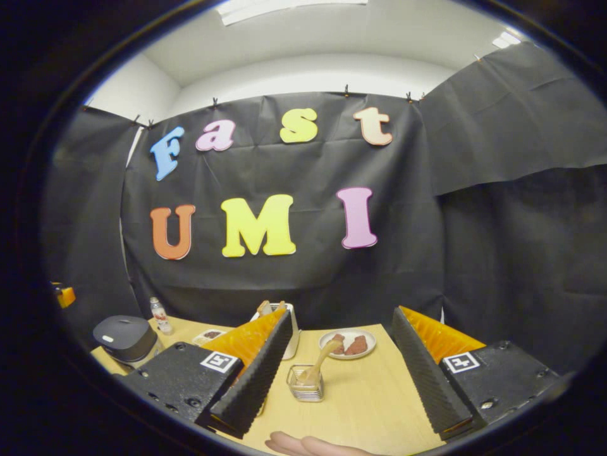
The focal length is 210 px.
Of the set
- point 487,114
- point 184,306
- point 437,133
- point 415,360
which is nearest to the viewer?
point 415,360

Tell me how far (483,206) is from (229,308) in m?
1.227

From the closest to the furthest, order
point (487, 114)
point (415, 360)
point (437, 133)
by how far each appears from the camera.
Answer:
point (415, 360), point (487, 114), point (437, 133)

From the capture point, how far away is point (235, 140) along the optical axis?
3.026 feet

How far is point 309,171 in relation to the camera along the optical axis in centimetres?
90.8

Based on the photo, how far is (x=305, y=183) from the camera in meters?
0.906

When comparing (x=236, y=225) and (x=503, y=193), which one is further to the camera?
(x=236, y=225)

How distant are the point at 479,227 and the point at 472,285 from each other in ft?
0.938

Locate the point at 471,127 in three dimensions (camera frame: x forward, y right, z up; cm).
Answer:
(50.3, 64.3, 47.7)

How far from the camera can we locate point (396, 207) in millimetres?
863

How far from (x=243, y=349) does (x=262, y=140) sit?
1.020 m

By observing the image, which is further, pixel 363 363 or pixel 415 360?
pixel 363 363

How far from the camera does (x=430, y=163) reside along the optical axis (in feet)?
2.642

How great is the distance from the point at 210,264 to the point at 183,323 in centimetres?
38.6

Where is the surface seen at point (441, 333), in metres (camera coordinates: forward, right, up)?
(0.083, 0.077, -0.071)

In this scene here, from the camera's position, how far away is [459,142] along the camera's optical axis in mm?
595

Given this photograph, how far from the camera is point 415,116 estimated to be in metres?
0.832

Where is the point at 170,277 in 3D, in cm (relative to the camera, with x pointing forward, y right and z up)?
(86.1, -71.3, -27.9)

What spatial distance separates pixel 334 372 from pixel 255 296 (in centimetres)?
54.0

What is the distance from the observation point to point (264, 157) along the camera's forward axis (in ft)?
3.005

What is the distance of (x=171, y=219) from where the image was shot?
0.891m

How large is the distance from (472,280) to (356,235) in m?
0.569
